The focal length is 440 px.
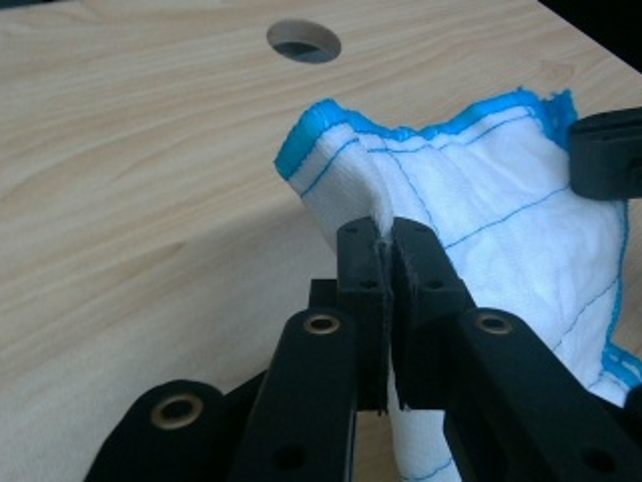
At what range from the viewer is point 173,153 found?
217mm

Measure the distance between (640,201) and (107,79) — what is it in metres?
0.318

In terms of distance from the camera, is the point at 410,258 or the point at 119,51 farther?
the point at 119,51

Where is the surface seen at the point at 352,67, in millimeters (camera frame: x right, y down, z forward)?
(21, -113, 283)

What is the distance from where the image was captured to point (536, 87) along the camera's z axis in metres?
0.308

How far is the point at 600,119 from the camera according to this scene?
0.478 feet

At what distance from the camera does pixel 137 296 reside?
0.569 ft

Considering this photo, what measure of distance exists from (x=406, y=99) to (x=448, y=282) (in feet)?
0.725

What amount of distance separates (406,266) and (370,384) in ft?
0.076

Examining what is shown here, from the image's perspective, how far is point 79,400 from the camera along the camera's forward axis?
150mm

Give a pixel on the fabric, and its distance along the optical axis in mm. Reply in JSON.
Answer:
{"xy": [478, 201], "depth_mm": 129}

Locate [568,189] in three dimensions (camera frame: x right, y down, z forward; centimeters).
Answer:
(8.8, -1.8, 15.0)

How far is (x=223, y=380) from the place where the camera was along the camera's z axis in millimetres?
160

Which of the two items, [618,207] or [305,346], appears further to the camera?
[618,207]

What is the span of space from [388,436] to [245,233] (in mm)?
103

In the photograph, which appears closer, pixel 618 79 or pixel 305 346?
pixel 305 346

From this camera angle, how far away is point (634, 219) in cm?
24.7

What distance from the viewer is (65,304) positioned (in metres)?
0.167
